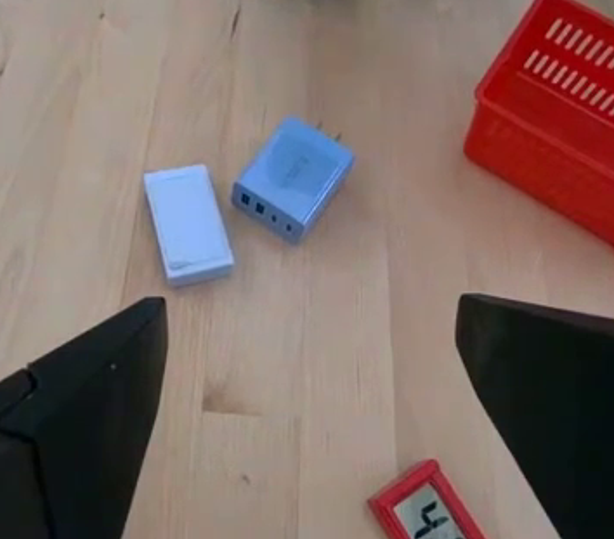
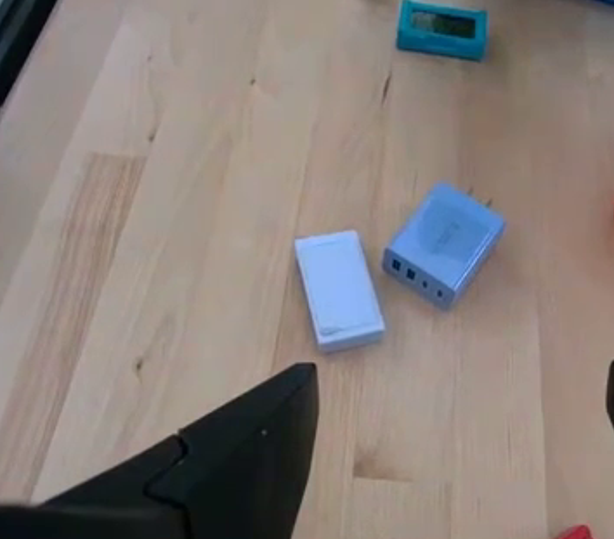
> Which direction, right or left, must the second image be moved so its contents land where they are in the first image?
left
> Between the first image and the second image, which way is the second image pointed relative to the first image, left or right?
left
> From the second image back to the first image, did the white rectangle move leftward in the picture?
yes
